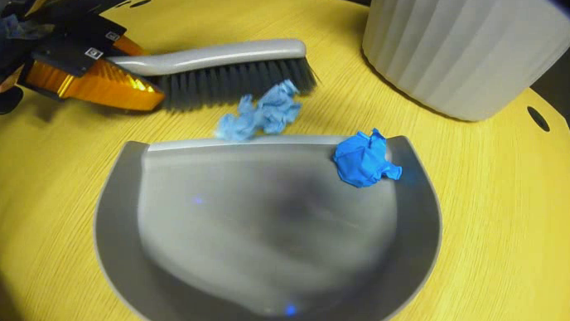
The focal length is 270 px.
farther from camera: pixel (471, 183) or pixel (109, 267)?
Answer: Pixel (471, 183), I'd say.
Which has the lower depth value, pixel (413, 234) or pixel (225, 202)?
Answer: Pixel (413, 234) is closest.
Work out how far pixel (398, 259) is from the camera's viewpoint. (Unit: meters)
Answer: Pixel (398, 259) sits about 0.156 m away.
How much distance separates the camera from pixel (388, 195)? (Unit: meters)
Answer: The depth is 0.197 m.
